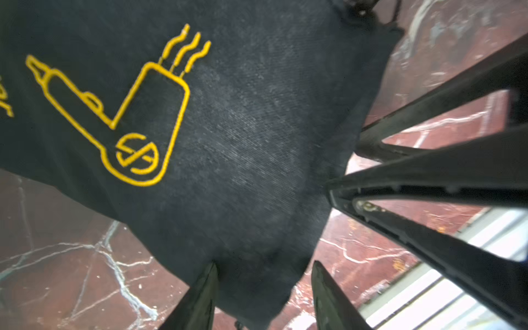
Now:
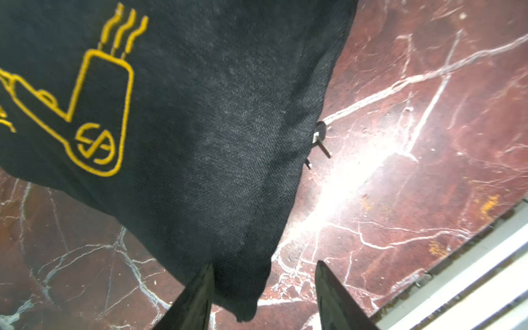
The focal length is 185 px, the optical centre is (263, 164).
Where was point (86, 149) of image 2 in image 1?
[124, 158]
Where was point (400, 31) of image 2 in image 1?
[399, 90]
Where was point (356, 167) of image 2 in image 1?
hidden
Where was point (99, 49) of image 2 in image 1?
[159, 63]
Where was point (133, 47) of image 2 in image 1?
[192, 68]
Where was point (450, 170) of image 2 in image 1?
[417, 204]
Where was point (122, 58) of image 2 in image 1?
[181, 76]
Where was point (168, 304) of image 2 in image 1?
[152, 308]
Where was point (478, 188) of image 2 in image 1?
[433, 220]
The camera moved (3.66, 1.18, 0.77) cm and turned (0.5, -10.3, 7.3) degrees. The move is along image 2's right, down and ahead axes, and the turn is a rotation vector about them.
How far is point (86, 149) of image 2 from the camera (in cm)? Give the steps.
Same point in image 1: (124, 158)
Lens distortion: small
Corrected for the turn = (124, 158) rotated by (-0.5, 10.3, -7.3) degrees = (171, 174)
Disparity in x = 171 - 86 = 85 px
Pixels from centre = 171 - 263 = -92 px
Depth = (focal length · move right - pixels from centre · move ahead) / disparity = (185 · 3.66 - (-92) · 0.77) / 85 = (677.1 - (-70.84)) / 85 = 747.94 / 85 = 8.8 cm
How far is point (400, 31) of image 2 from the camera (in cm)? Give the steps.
Same point in image 1: (399, 90)
Lens distortion: small, but non-square pixels can throw off triangulation
Depth by eye ≈ 12.1 cm
